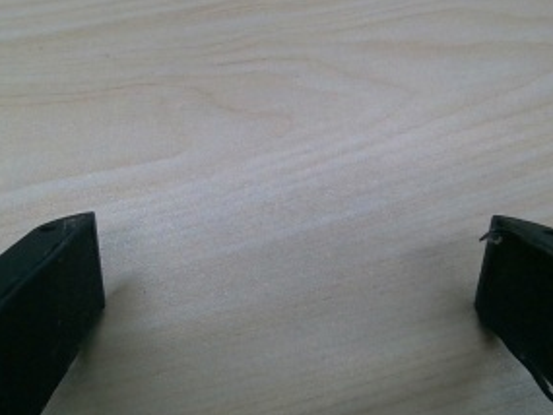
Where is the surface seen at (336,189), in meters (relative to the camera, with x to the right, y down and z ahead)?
(0.016, -0.005, 0.115)

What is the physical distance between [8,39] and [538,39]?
0.583 feet

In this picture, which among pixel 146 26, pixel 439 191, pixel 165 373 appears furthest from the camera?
pixel 146 26

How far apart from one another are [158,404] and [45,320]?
0.114 feet

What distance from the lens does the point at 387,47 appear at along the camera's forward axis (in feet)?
0.463

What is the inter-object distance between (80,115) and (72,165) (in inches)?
0.71

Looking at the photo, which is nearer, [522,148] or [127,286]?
[127,286]

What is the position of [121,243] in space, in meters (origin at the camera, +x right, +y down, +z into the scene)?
(-0.040, 0.009, 0.105)

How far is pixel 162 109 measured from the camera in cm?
12.6

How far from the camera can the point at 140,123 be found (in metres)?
0.123

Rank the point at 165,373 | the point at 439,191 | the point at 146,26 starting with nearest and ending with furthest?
the point at 165,373
the point at 439,191
the point at 146,26

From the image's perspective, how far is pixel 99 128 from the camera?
0.122 meters

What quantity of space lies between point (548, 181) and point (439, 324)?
5.4cm

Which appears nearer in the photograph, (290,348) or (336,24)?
(290,348)

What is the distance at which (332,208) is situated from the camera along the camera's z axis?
0.369 ft

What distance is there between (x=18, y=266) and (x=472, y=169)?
11.2 cm

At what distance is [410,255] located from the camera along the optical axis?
4.21 inches

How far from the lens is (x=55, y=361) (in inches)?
2.71

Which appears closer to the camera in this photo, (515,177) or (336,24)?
(515,177)

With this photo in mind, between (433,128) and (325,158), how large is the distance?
0.034 metres

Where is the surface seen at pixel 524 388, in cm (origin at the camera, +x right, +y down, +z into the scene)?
(5.4, 3.9, 9.3)

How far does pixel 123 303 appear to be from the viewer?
9.9 cm

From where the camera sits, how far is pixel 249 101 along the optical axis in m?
0.128
